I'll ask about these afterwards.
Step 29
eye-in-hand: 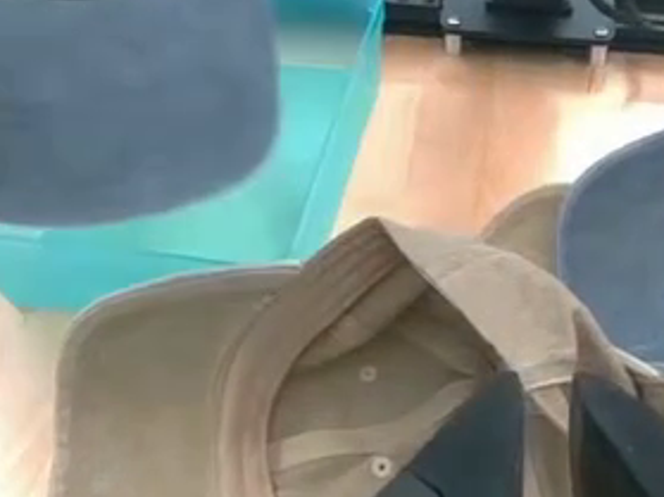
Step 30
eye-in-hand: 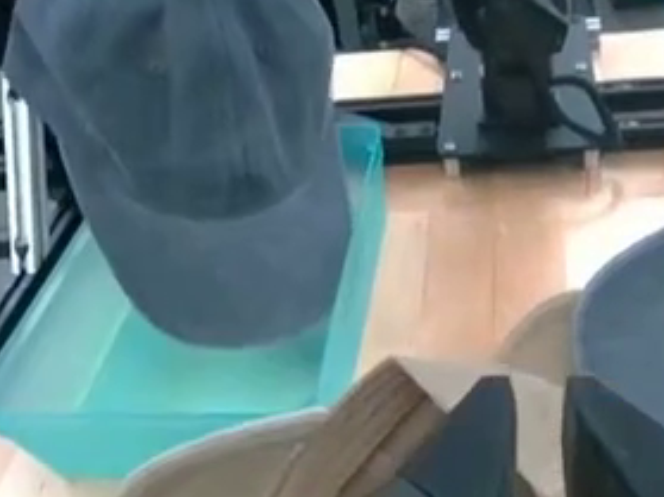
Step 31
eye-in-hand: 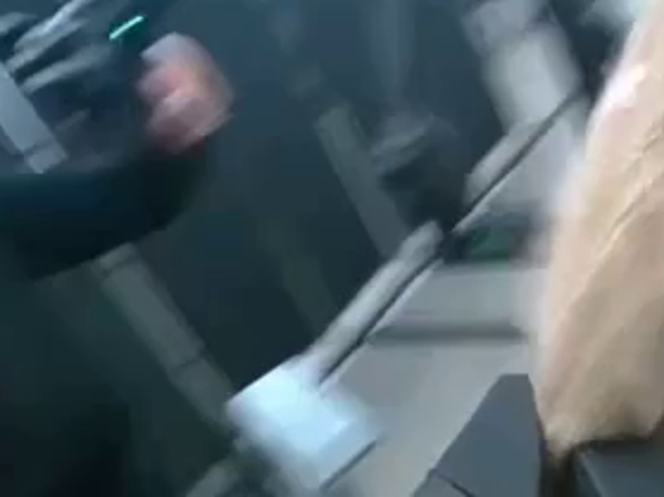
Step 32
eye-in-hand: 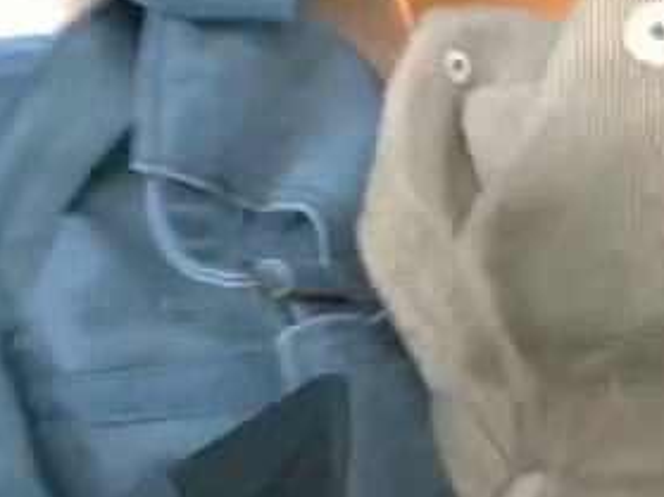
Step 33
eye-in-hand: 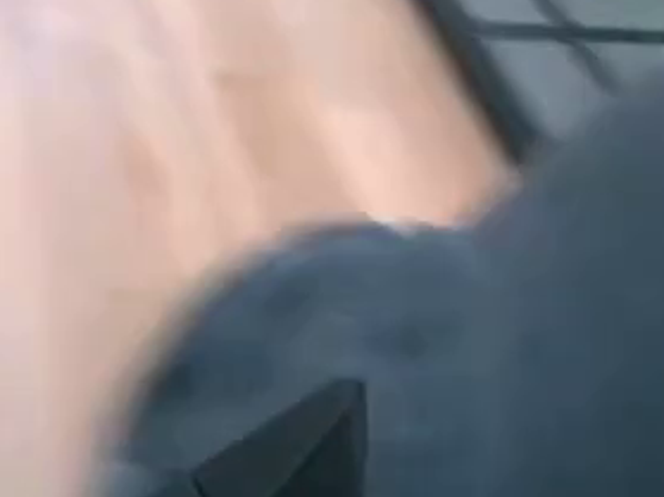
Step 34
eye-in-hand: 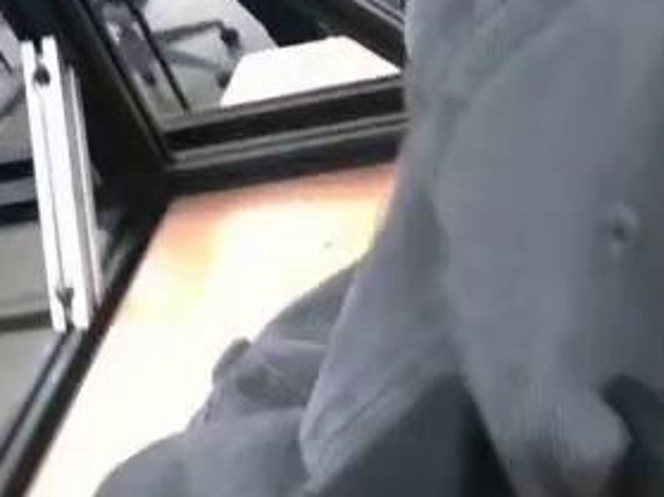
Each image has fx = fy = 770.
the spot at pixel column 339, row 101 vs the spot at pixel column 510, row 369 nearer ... The spot at pixel column 510, row 369
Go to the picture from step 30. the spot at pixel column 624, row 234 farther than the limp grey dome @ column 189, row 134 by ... 143 mm
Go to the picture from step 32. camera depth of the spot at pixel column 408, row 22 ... 198 mm
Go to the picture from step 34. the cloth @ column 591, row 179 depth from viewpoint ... 96 mm
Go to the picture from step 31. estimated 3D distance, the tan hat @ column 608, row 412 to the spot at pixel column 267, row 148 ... 2614 mm
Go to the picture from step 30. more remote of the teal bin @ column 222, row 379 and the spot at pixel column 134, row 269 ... The teal bin @ column 222, row 379
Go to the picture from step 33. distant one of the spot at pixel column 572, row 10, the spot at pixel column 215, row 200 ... The spot at pixel column 572, row 10
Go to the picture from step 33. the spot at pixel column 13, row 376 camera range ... 304 mm
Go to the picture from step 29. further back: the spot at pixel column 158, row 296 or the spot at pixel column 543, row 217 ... The spot at pixel column 543, row 217
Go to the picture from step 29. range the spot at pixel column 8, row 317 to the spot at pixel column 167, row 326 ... 138 mm
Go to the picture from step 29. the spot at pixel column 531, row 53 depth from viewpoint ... 578 mm
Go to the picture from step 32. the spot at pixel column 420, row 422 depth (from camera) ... 167 mm
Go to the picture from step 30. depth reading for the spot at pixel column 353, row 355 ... 473 mm
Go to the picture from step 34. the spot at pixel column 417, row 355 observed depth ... 102 mm
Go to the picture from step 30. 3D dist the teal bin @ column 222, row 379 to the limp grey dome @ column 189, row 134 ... 180 mm
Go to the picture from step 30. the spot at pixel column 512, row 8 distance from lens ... 527 mm
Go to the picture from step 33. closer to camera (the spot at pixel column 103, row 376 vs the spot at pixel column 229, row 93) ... The spot at pixel column 103, row 376
